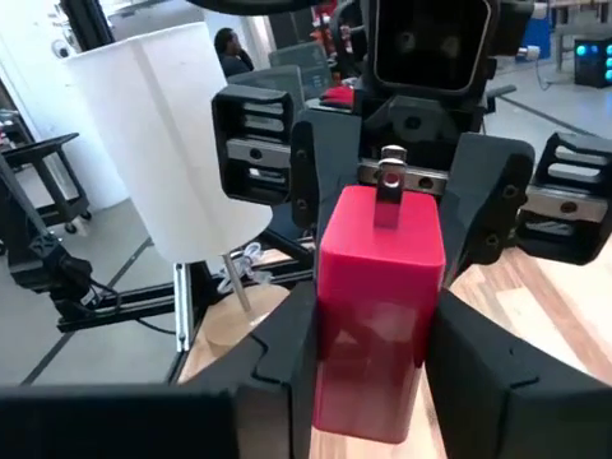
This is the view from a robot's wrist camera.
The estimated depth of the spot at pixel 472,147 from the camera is 155 millimeters.
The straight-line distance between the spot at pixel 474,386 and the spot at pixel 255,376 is 37 millimeters.
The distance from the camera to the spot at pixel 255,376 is 61 millimeters.
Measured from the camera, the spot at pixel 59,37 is 3968 millimeters away.
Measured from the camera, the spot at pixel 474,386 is 68 millimeters away.
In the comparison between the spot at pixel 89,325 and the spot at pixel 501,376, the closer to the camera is the spot at pixel 501,376.
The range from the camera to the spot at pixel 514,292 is 561 millimeters.
